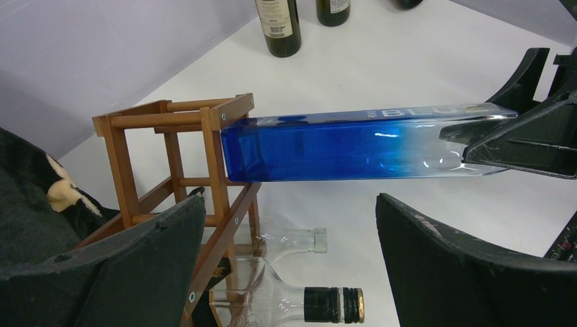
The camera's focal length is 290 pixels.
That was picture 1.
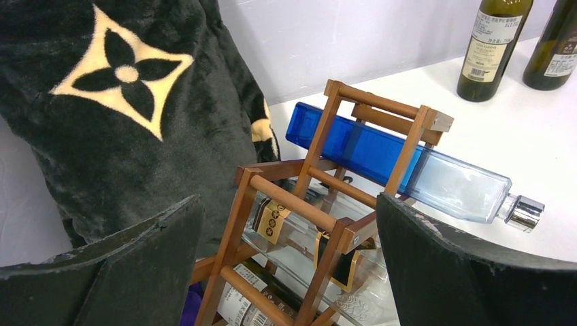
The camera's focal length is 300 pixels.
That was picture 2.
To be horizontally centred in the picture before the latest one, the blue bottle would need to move left.
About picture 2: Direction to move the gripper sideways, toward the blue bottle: right.
